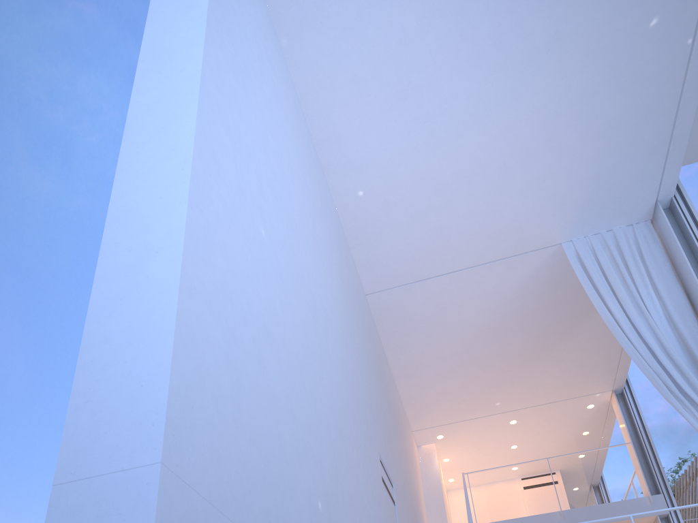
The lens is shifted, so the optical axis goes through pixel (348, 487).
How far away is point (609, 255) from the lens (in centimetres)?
327

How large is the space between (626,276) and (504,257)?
716 millimetres

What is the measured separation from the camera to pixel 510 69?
253 cm

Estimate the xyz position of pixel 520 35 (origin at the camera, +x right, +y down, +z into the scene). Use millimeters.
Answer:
(739, -1945, 2417)

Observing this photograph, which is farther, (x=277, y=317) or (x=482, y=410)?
(x=482, y=410)

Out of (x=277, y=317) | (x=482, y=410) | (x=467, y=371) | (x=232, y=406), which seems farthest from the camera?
(x=482, y=410)

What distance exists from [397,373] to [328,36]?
7.56 ft

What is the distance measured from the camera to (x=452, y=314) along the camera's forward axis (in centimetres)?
386

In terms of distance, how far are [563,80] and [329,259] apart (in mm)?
1362

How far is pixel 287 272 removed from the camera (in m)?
1.79

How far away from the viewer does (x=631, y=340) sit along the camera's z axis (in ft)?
9.71

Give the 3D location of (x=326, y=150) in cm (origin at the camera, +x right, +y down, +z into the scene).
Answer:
(-11, -168, 280)

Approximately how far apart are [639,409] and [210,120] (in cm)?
429

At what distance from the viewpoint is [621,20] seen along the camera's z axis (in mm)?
2391

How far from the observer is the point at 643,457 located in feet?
14.9

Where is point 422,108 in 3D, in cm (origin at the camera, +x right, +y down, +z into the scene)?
(35, -179, 265)

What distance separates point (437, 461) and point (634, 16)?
3391 millimetres

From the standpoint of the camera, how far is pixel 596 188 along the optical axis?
10.1 ft

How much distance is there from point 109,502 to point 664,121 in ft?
10.8

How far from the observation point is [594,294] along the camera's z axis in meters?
3.15

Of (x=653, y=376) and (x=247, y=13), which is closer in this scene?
(x=247, y=13)

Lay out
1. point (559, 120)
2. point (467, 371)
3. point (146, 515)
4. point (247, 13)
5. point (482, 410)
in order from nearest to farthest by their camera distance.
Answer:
point (146, 515)
point (247, 13)
point (559, 120)
point (467, 371)
point (482, 410)

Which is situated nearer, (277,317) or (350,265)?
(277,317)
